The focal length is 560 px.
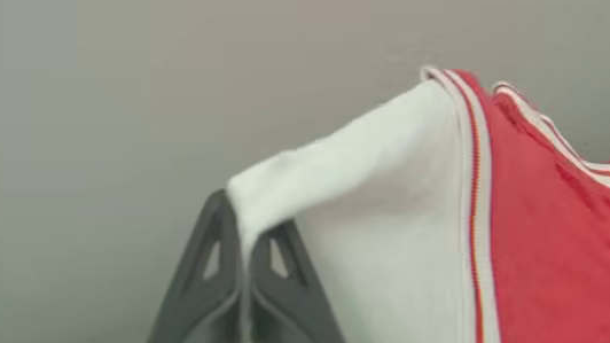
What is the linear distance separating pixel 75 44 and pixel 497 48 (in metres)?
0.362

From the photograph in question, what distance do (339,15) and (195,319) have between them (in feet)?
1.341

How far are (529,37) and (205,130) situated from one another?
0.301 meters

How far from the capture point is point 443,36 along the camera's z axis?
0.497 metres

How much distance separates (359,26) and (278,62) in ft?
0.237

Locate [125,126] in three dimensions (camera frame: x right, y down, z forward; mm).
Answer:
(-144, -36, 436)

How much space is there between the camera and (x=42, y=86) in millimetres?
396

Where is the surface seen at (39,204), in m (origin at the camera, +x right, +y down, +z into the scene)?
(-0.222, 0.028, 0.444)

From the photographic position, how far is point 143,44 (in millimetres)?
408

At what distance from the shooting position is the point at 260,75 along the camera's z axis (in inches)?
17.94

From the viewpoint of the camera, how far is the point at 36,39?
378 mm

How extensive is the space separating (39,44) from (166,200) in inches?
6.76

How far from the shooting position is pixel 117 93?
1.375 feet

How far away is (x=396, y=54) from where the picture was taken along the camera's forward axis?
49.1 cm

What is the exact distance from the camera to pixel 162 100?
0.436m

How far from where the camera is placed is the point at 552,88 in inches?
22.52

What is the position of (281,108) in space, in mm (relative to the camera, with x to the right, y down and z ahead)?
(-20, -54, 478)
